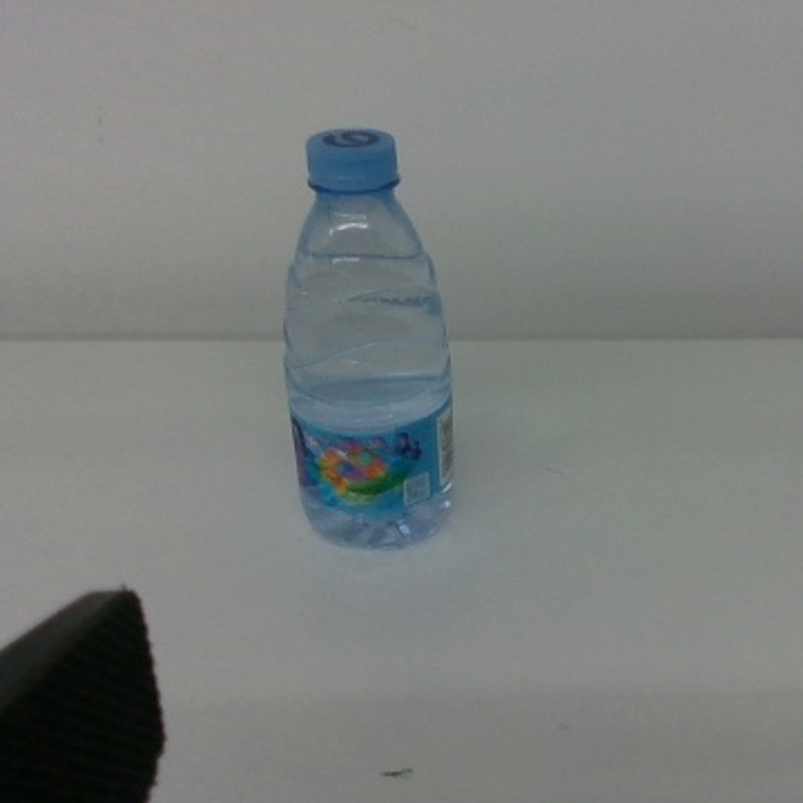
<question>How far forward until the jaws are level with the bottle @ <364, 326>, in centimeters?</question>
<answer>24.8cm</answer>
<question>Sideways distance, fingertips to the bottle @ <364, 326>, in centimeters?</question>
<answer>5.8cm left</answer>
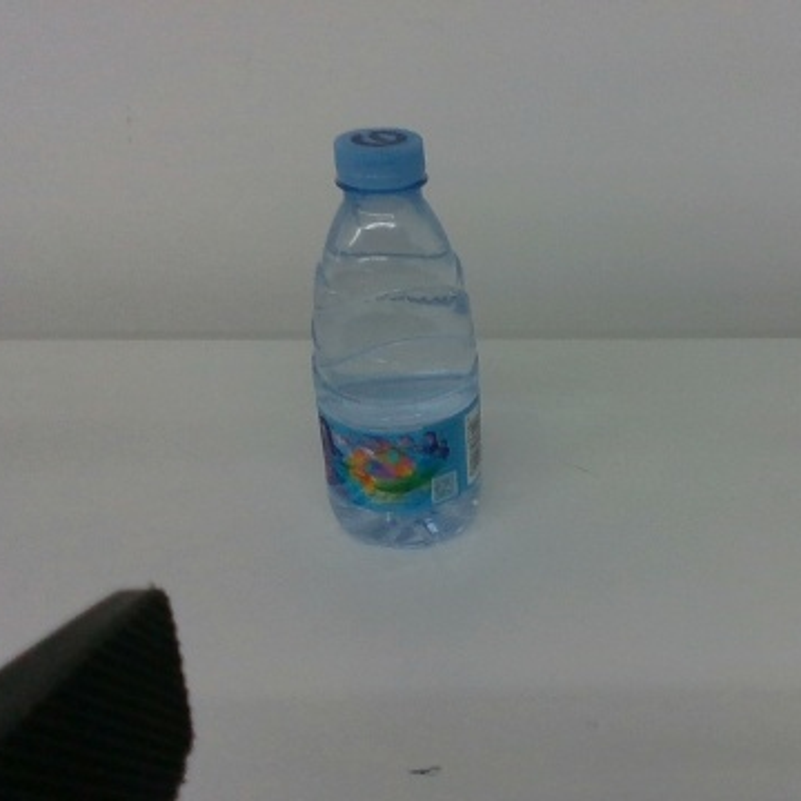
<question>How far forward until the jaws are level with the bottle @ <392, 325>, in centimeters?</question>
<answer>24.9cm</answer>
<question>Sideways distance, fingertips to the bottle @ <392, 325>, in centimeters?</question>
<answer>5.8cm left</answer>
